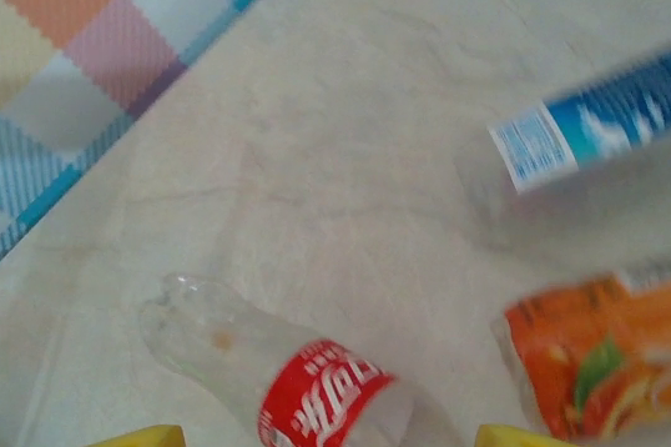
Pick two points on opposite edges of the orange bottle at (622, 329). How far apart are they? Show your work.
True size ≈ 5.5 cm
Edge pixels: (607, 275), (650, 421)
Size in the image = √((650 − 607)² + (421 − 275)²) = 152 px
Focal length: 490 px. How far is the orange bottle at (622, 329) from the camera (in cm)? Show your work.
Depth = focal length × true size / size in the image = 490 × 5.5 / 152 = 17.7 cm
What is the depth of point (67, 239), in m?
0.462
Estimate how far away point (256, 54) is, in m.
0.463
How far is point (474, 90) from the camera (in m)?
0.330
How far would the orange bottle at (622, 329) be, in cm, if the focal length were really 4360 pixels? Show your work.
Depth = focal length × true size / size in the image = 4360 × 5.5 / 152 = 157.8 cm
